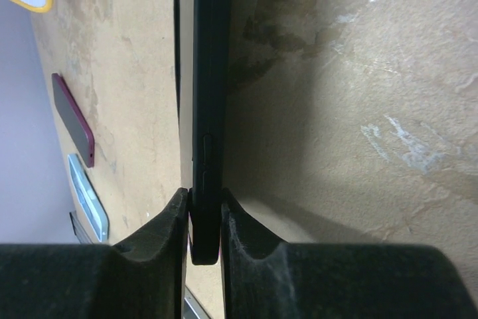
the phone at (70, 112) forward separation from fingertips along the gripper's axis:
0.232m.
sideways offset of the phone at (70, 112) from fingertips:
Left: 0.195m.
